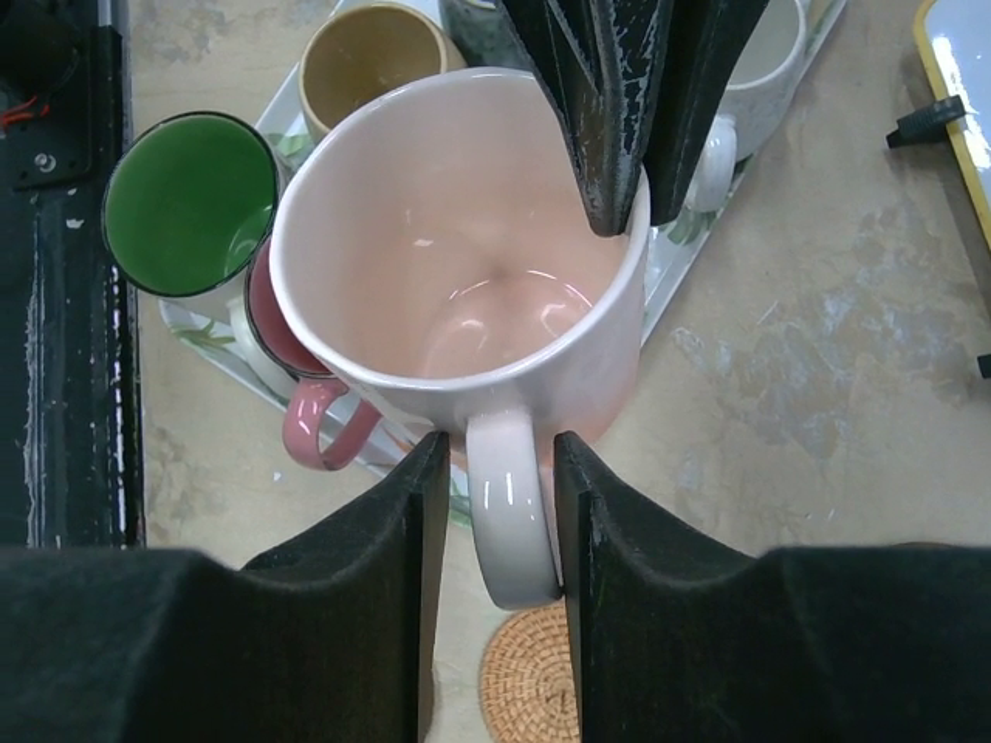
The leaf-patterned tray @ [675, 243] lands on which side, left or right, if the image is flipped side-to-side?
left
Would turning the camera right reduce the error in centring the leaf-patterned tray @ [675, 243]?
yes
